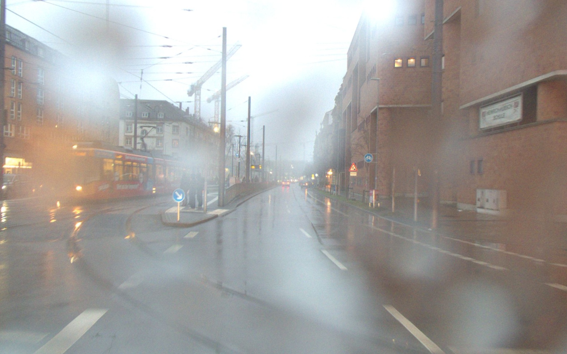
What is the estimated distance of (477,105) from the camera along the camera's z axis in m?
33.6

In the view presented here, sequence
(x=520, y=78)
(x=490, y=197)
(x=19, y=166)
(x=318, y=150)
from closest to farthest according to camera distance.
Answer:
(x=520, y=78), (x=490, y=197), (x=318, y=150), (x=19, y=166)

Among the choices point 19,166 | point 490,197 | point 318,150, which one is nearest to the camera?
point 490,197

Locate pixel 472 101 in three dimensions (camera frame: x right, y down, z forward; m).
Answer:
(12.14, -4.62, 34.24)

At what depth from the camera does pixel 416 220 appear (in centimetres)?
2511

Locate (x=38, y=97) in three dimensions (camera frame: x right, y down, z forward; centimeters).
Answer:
(-3446, -1069, 7467)

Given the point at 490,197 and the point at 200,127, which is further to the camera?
the point at 490,197

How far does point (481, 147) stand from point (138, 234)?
76.1 ft

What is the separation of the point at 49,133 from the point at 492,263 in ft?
255

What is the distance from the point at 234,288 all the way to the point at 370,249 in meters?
22.0

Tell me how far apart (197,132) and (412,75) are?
120 ft

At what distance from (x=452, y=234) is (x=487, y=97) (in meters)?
15.3

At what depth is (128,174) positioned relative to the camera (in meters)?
17.2

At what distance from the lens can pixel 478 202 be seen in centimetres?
3168

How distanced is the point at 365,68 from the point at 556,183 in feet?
150

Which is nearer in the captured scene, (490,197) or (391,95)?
(490,197)

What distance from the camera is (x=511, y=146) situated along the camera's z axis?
94.1ft

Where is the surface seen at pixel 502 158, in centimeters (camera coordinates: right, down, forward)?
(1219, -97, 2966)

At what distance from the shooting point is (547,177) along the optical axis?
81.9 feet

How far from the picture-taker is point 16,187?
3282cm

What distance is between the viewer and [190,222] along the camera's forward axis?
57.2 feet

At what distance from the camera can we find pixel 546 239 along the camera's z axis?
17483 millimetres
